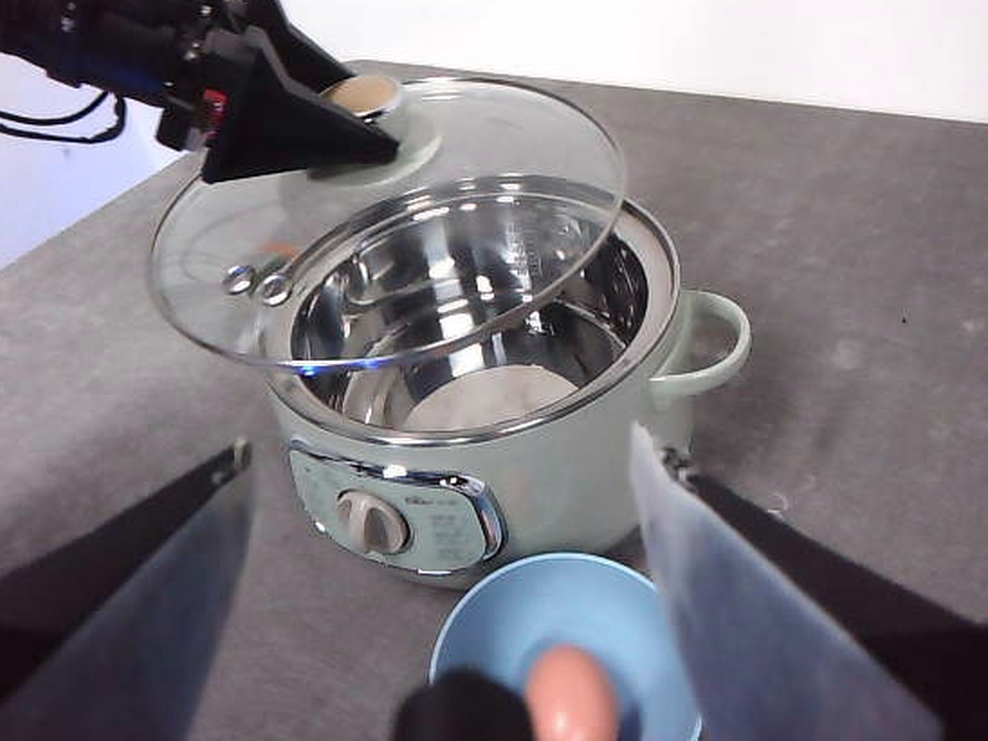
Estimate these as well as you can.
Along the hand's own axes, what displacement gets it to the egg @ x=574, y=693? 0.055 metres right, 0.220 metres down, 0.161 metres forward
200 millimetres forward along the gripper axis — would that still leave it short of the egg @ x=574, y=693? no
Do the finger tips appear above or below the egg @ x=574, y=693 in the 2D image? above
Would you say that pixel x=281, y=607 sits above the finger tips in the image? no
